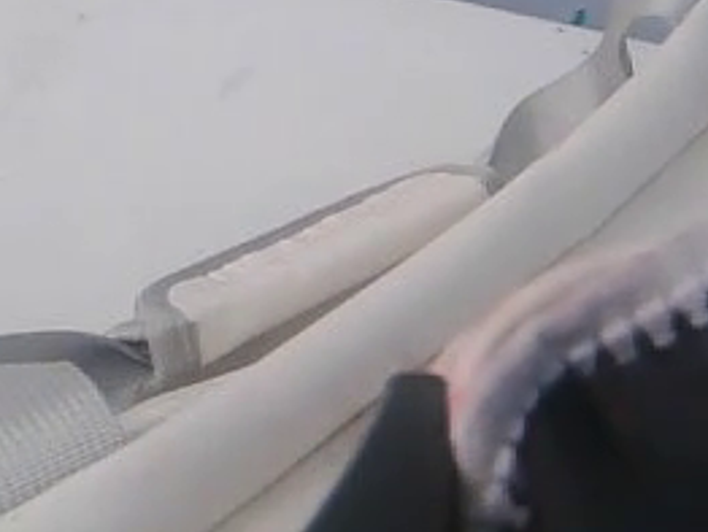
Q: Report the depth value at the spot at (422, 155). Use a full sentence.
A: The spot at (422, 155) appears at a camera distance of 47.4 centimetres.
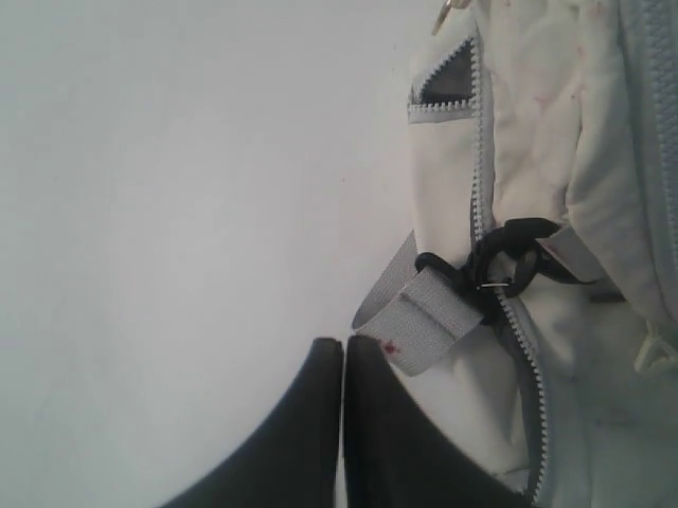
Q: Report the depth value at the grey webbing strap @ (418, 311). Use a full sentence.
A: The grey webbing strap @ (418, 311) appears at a camera distance of 26.8 centimetres.
